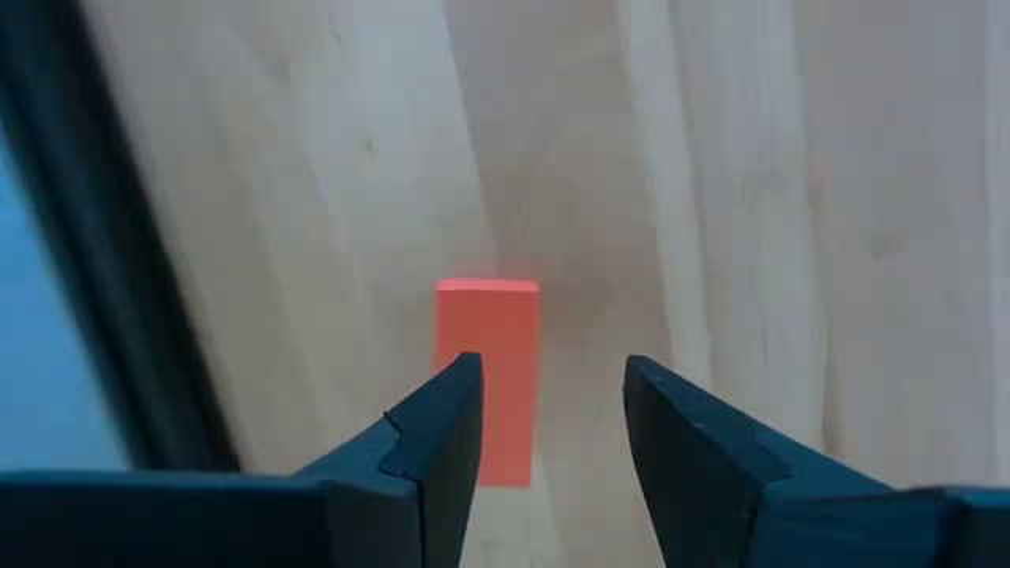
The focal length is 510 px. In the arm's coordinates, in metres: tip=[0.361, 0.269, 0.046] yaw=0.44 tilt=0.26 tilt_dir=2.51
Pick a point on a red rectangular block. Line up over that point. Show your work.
Red rectangular block: at (485, 313)
Where the gripper would land: (563, 333)
Error right in the picture: about -0.021 m
Error up in the picture: about 0.009 m
Picture right, in the arm's axes = (cos(yaw), sin(yaw)) = (cos(0.44), sin(0.44)) = (0.905, 0.426)
Picture up, in the arm's axes = (-sin(yaw), cos(yaw)) = (-0.426, 0.905)
Move = error right * picture right + error up * picture up = -0.021 * (0.905, 0.426) + 0.009 * (-0.426, 0.905) = (-0.023, -0.001) m
Target = tip + move = (0.361, 0.269) + (-0.023, -0.001) = (0.338, 0.268) m
Distance to move = sqrt((-0.023)^2 + (-0.001)^2) = 0.023 m
Already lined up (within 0.02 m)? 0.023 >= 0.02, so no
